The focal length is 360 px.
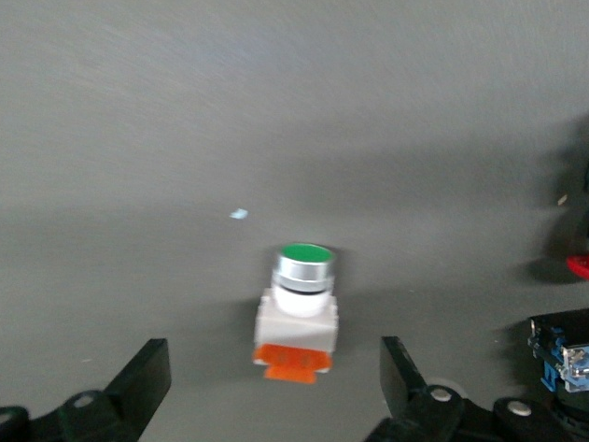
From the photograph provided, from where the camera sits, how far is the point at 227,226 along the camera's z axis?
0.615 ft

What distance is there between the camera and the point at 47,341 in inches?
8.45

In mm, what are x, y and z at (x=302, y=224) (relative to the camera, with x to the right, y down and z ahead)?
(4, 2, 185)

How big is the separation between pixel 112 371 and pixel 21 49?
17.8 centimetres

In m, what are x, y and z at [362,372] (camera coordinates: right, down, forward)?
(0.040, 0.088, 0.208)

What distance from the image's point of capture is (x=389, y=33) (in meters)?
0.157

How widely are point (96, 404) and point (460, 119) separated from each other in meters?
0.178

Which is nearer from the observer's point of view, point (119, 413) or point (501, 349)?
point (119, 413)

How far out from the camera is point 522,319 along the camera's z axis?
193 mm

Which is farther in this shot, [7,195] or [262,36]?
[7,195]

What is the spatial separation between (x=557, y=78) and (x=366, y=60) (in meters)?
0.085

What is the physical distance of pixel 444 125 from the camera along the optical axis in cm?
16.7

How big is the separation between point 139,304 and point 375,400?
0.149m

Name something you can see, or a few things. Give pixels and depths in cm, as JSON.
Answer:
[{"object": "green-capped button", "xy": [299, 309], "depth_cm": 17.1}]

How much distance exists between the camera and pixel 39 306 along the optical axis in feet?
0.683

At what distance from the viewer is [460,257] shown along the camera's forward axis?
185 millimetres

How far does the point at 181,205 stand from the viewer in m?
0.186

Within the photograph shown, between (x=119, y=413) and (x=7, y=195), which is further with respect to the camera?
(x=7, y=195)
